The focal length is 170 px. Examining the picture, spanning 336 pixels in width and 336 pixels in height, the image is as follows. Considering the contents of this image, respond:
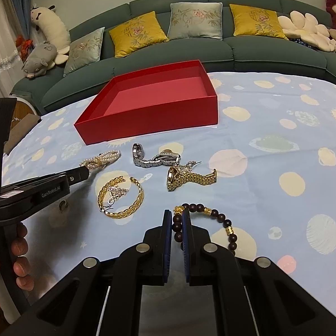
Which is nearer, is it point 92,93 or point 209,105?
point 209,105

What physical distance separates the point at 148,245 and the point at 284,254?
0.126 m

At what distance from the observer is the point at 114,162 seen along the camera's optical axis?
0.248 metres

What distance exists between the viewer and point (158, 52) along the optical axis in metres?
0.862

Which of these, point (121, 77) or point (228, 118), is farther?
point (121, 77)

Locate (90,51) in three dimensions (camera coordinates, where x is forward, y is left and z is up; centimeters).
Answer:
(108.5, 66.0, 95.7)

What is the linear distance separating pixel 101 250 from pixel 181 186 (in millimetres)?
114

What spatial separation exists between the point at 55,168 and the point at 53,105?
44.51 inches

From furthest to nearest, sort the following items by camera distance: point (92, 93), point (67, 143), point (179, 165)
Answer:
1. point (92, 93)
2. point (67, 143)
3. point (179, 165)

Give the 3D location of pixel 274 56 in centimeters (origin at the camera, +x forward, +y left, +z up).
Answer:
(68.3, -59.4, 63.4)

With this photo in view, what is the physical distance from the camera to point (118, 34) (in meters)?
1.040

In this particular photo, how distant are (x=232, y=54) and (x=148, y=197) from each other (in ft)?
3.106

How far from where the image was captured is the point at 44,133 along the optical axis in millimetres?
419

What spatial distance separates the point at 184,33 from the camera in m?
0.991

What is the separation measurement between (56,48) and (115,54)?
70.6cm

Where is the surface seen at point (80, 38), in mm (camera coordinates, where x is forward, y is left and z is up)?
(1113, 832, 1201)

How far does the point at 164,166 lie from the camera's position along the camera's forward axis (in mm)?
221

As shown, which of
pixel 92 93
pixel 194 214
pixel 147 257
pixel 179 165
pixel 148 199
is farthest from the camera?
pixel 92 93

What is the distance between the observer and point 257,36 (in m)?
0.797

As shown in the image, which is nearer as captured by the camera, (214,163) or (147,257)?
(147,257)

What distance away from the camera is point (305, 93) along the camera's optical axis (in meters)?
0.280

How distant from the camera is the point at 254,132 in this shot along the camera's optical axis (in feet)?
0.742

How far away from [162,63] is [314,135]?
34.55 inches
